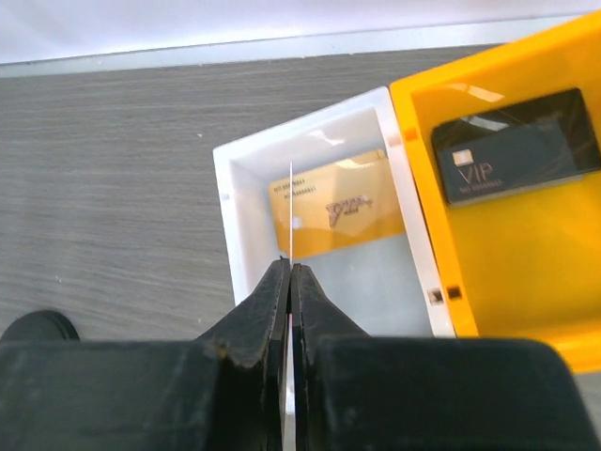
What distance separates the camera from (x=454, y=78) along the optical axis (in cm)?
22.3

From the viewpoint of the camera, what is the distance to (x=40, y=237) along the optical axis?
0.428 meters

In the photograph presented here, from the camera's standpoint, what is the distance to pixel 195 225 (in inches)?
14.29

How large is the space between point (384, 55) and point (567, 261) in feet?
0.663

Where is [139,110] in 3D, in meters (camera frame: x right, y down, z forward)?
(-0.164, -0.117, 0.411)

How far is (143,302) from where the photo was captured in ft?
1.206

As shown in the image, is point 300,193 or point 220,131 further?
point 220,131

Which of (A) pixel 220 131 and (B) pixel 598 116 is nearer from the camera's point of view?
(B) pixel 598 116

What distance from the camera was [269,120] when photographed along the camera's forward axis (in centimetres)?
35.5

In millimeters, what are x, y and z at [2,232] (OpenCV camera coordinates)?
(-337, 8, 451)

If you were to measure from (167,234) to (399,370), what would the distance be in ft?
1.190

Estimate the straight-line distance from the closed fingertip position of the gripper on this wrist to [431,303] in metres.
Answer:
0.098

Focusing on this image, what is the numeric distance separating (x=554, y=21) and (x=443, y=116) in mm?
123

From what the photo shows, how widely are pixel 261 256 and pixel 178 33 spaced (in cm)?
25.2

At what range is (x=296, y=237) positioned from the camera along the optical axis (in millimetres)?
291

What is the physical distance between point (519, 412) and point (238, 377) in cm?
2.7

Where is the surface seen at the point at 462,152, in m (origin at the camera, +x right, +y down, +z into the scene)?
(0.105, -0.047, 0.264)

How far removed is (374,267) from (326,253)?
1.55 inches

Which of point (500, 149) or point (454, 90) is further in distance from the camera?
point (500, 149)

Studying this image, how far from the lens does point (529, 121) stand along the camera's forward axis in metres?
0.254

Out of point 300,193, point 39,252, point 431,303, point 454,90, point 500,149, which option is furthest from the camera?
point 39,252

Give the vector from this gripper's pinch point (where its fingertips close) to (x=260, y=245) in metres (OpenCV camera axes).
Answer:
(-0.023, -0.004, 0.127)

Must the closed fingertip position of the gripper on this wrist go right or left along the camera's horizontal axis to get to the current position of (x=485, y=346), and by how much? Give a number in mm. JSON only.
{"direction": "right", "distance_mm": 20}

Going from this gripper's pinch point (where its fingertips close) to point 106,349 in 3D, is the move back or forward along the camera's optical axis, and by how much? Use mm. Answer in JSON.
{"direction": "back", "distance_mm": 115}

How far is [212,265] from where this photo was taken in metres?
0.350

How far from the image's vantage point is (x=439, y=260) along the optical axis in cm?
21.1

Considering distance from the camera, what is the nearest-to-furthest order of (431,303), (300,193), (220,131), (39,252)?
1. (431,303)
2. (300,193)
3. (220,131)
4. (39,252)
